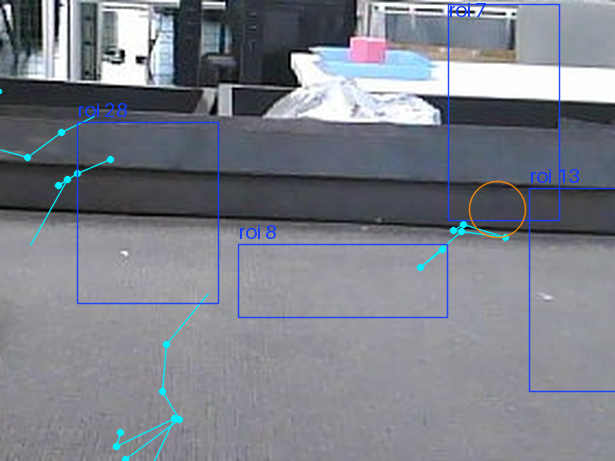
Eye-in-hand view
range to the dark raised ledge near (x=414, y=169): 0.894 m
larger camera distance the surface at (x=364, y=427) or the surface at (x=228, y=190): the surface at (x=228, y=190)
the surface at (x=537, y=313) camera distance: 0.722 m
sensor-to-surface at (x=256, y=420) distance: 0.531 m
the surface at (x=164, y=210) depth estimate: 0.892 m
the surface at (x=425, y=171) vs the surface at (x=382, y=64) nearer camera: the surface at (x=425, y=171)
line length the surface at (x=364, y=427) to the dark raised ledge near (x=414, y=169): 0.393 m
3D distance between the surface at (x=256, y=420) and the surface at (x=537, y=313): 0.262 m
